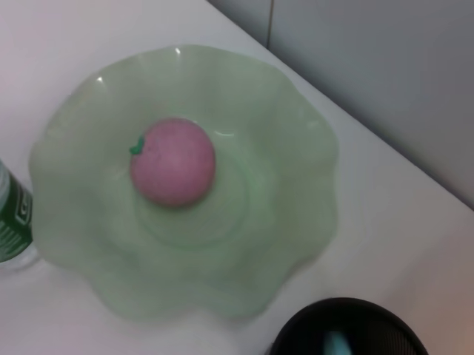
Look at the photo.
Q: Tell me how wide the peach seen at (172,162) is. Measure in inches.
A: 2.4 inches
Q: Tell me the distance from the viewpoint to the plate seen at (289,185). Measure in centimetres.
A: 34.8 centimetres
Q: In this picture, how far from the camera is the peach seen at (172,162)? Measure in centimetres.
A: 31.6 centimetres
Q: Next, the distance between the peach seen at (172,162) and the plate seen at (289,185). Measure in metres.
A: 0.093 metres
